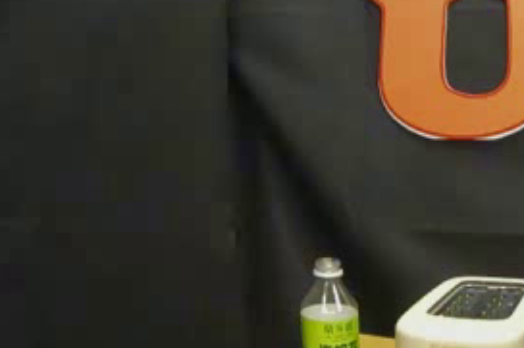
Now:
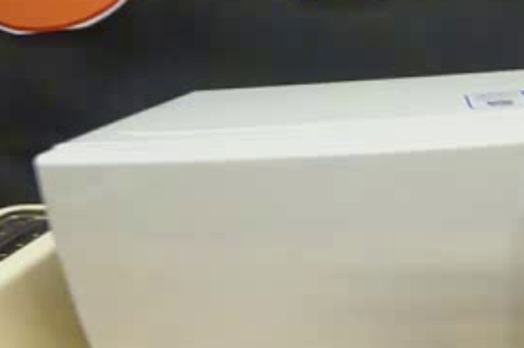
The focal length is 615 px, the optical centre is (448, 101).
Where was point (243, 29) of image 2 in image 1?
out of view
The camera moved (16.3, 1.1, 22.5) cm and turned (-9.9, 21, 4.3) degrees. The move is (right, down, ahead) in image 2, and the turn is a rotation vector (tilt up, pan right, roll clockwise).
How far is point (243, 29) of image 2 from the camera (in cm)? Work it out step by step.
Match in image 1: out of view, so can't triangulate
Estimated depth ~ 64.6 cm
